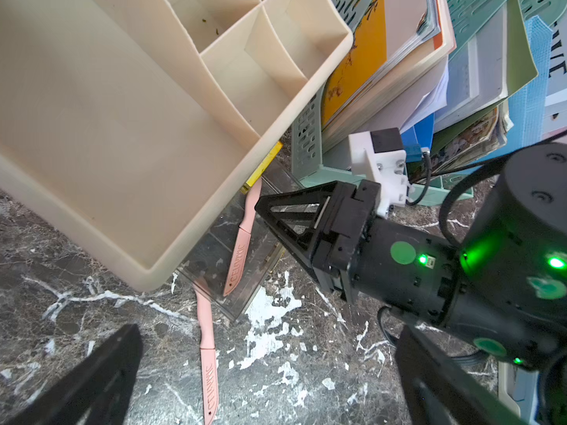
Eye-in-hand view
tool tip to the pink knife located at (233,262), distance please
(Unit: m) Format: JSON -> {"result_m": 0.281}
